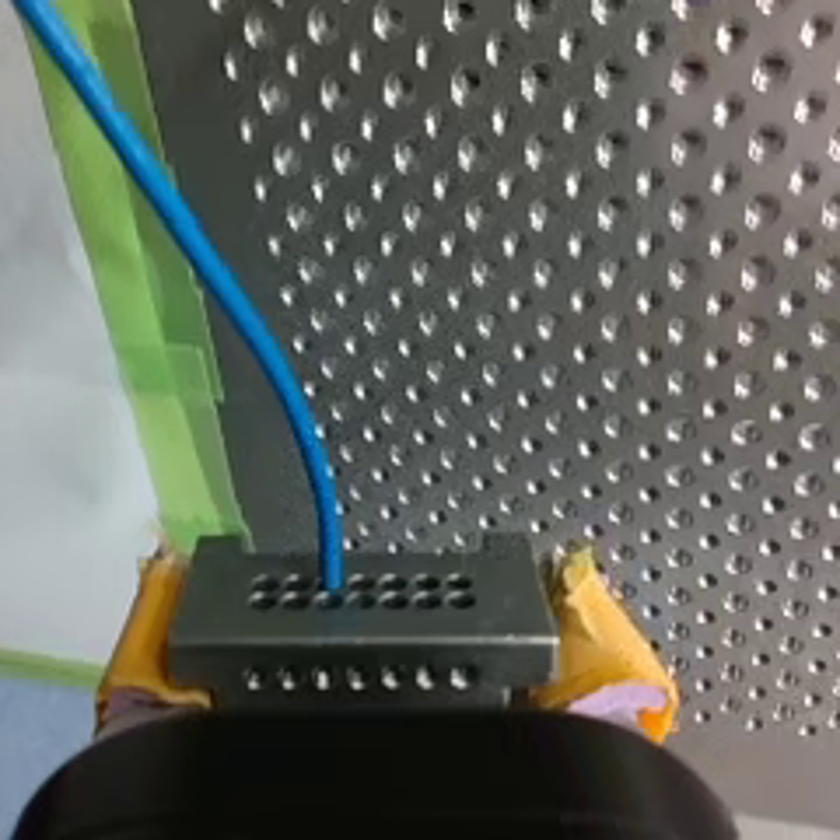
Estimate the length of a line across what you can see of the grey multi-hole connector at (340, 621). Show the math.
Actual size ≈ 4.3 cm
Endpoints: (176, 621), (551, 621)
Size in pixels = 551 − 176 = 375 px
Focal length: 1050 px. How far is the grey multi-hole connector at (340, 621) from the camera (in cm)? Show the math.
Distance from the camera = focal length × actual size / size in pixels = 1050 × 4.3 / 375 = 12.0 cm
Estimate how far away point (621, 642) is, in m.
0.126
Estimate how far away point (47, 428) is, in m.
0.457
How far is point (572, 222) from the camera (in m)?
0.315
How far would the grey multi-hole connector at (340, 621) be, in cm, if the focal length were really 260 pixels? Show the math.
Distance from the camera = focal length × actual size / size in pixels = 260 × 4.3 / 375 = 3.0 cm
